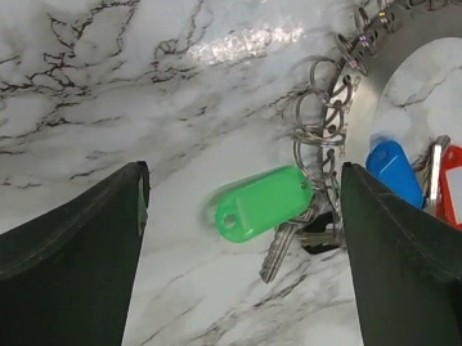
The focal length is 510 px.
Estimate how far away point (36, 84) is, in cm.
16.8
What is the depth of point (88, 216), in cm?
10.1
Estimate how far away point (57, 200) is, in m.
0.184
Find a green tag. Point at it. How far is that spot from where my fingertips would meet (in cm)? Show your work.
Where the fingertips would meet: pixel (243, 175), depth: about 14.9 cm
Green tag: pixel (277, 196), depth: about 22.0 cm
Ahead = object depth - fingertip depth = 22.0 - 14.9 = 7.1 cm
Right of the fingertips: about 1.2 cm
Down from the fingertips: about 1.8 cm
Distance = sqrt(ahead^2 + right^2 + down^2) = sqrt(7.1^2 + 1.2^2 + 1.8^2) = 7.4 cm
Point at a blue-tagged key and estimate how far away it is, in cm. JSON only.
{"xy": [388, 163], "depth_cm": 24.4}
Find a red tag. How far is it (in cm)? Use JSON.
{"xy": [460, 209], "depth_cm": 27.1}
